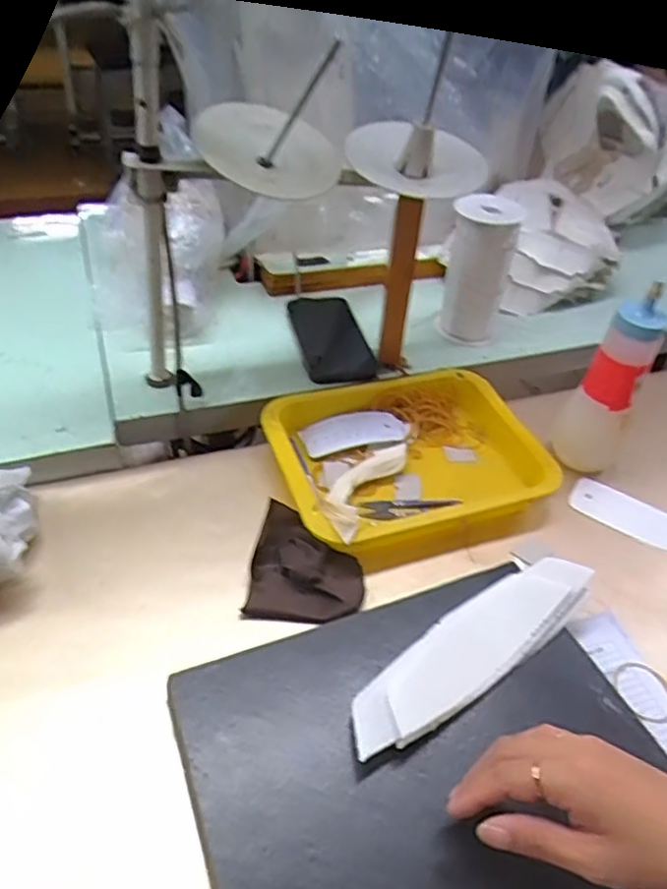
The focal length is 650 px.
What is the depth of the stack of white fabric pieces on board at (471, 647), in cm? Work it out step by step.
Endpoints: (356, 755), (589, 568)
Physical size ≈ 22.0 cm
Apparent size = √((589 − 356)² + (755 − 568)²) = 299 px
Depth = focal length × physical size ÷ apparent size = 650 × 22.0 ÷ 299 = 47.8 cm
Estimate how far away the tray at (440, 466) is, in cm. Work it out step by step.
Endpoints: (293, 506), (538, 439)
Physical size ≈ 25.2 cm
Apparent size = √((538 − 293)² + (506 − 439)²) = 254 px
Depth = focal length × physical size ÷ apparent size = 650 × 25.2 ÷ 254 = 64.5 cm
